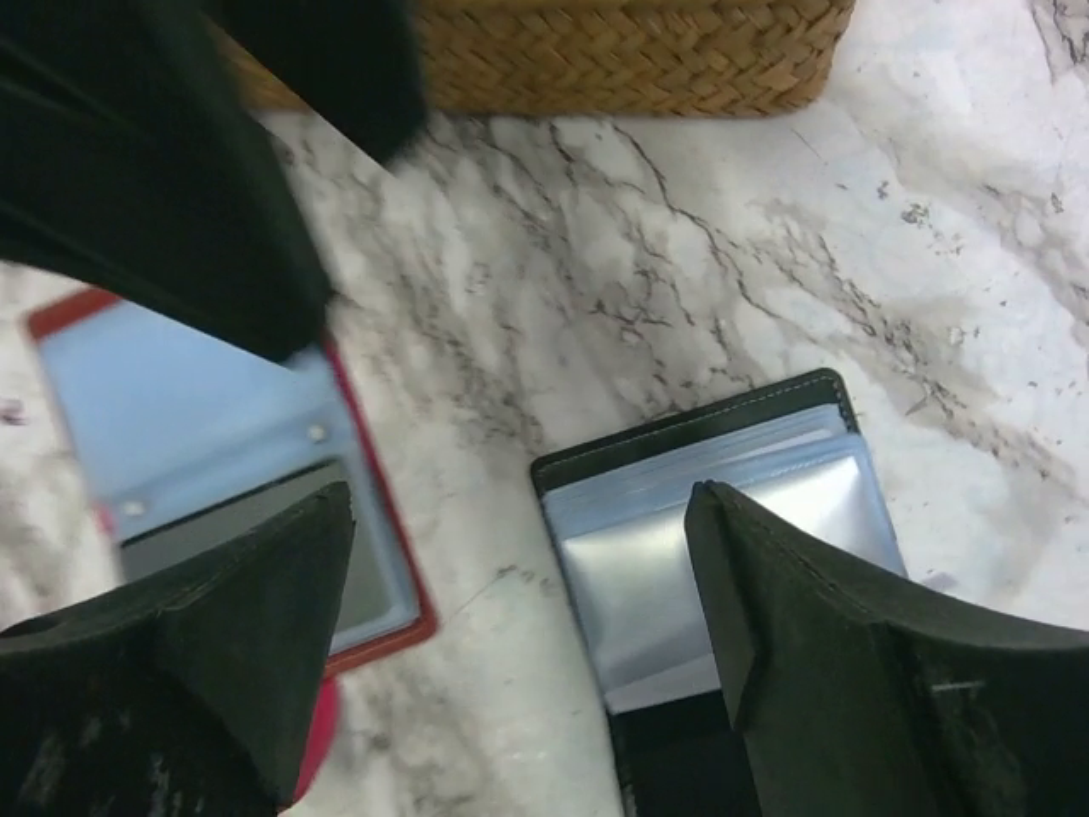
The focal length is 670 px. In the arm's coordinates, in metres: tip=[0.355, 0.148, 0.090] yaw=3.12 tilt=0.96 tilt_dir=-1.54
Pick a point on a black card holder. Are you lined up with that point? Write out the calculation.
Black card holder: at (683, 761)
Where the gripper would land if it went straight down: (552, 492)
Offset right in the image ≈ 0.039 m
Offset up in the image ≈ -0.080 m
Image right, in the arm's axes = (cos(yaw), sin(yaw)) = (cos(3.12), sin(3.12)) = (-1.000, 0.022)
Image up, in the arm's axes = (-sin(yaw), cos(yaw)) = (-0.022, -1.000)
Move = offset right * image right + offset up * image up = 0.039 * (-1.000, 0.022) + (-0.080) * (-0.022, -1.000) = (-0.037, 0.081) m
Goal = tip + move = (0.355, 0.148) + (-0.037, 0.081) = (0.318, 0.229) m
Distance to move = sqrt((-0.037)^2 + 0.081^2) = 0.089 m
Lined up (within 0.02 m)? 0.089 >= 0.02, so no
